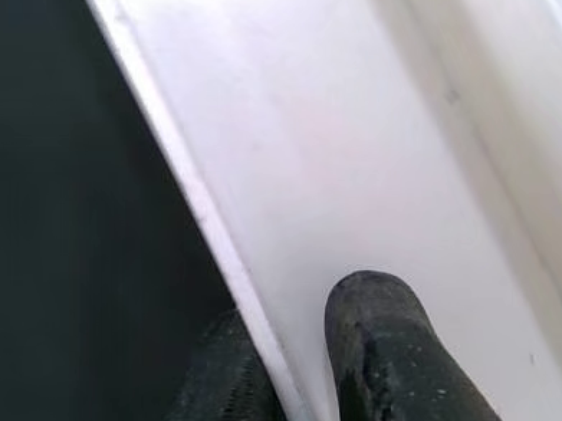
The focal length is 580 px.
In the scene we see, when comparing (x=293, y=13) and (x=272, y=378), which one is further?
(x=293, y=13)

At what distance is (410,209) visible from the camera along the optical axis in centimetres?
14.3

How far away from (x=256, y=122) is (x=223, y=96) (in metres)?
0.01

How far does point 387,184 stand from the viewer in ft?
0.47

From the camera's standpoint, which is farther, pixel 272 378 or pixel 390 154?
pixel 390 154

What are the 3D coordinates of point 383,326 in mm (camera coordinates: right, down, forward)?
(13, 15, 74)

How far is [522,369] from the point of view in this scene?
143 mm

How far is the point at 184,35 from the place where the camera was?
0.464ft

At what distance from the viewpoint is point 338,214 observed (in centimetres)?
13.7

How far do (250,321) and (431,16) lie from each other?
10.6 centimetres

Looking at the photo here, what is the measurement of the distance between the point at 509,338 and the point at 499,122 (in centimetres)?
5.3

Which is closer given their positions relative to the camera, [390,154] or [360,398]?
[360,398]

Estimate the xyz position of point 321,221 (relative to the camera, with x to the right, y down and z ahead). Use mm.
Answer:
(9, 3, 135)

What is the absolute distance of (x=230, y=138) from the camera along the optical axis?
134 millimetres

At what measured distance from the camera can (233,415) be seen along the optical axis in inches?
2.58

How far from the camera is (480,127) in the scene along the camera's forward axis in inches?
5.88

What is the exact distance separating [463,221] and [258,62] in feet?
0.21

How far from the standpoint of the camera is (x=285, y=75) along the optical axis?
144 millimetres

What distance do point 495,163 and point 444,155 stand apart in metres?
0.01

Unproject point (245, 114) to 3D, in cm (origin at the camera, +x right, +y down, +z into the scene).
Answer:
(-0.9, -2.2, 13.7)

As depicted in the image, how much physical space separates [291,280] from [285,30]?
64mm
